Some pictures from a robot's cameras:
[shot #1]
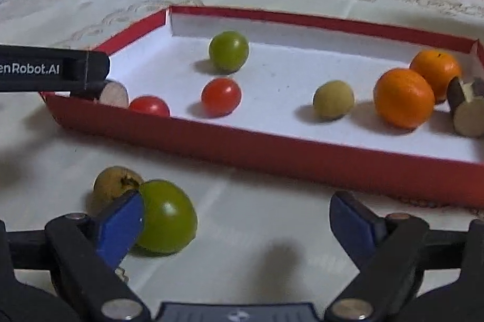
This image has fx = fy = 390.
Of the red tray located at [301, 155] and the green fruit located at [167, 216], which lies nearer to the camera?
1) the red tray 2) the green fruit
2

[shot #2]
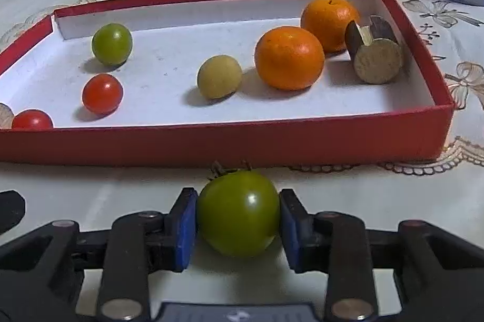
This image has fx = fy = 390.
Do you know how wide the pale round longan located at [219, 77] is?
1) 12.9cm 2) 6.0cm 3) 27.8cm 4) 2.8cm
4

